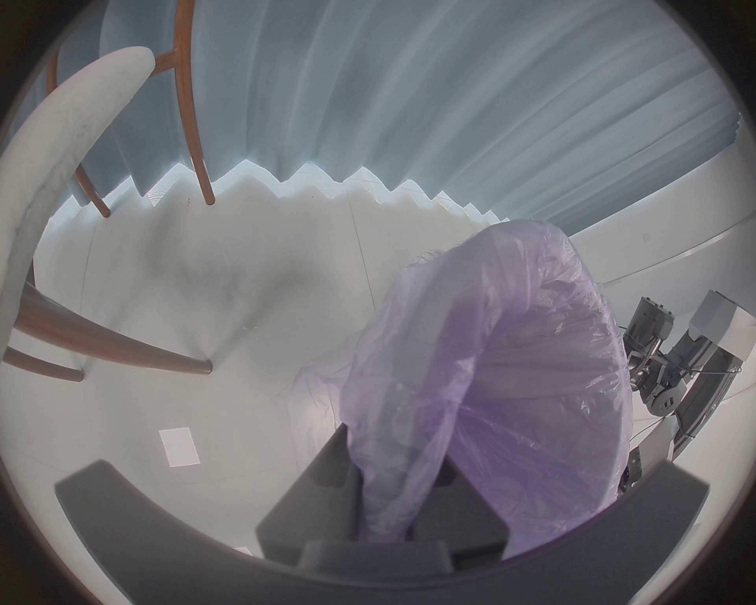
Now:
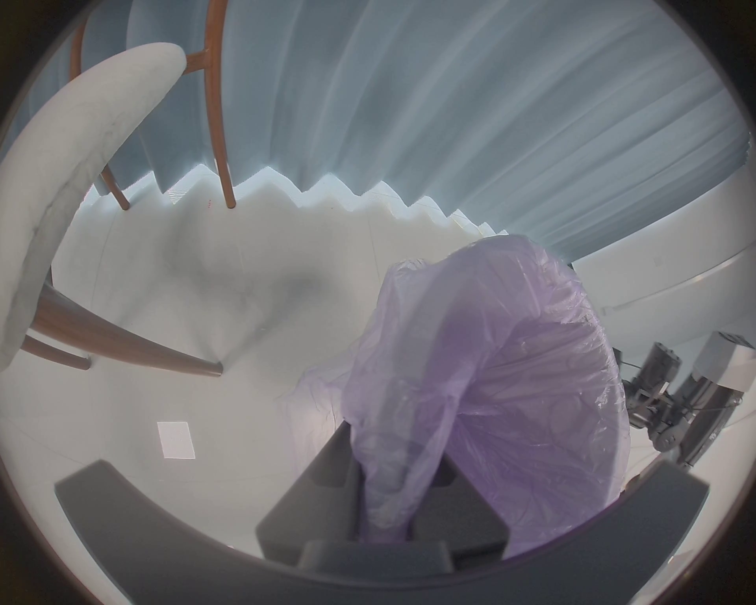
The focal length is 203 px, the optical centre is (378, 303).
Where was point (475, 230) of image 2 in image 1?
[461, 211]
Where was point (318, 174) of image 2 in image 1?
[297, 163]
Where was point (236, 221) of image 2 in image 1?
[216, 217]
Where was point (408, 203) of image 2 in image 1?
[390, 188]
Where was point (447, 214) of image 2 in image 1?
[431, 196]
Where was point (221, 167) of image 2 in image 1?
[197, 164]
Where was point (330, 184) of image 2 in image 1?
[309, 173]
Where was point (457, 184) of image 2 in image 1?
[439, 166]
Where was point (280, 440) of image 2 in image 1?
[276, 434]
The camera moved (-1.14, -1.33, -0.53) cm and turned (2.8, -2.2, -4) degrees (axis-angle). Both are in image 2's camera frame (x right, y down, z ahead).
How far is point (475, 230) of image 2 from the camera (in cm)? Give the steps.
In image 1: (461, 211)
Lens distortion: too large to triangulate
Depth: about 94.9 cm
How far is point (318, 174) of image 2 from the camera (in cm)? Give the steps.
In image 1: (297, 163)
Lens distortion: too large to triangulate
Depth: about 52.7 cm
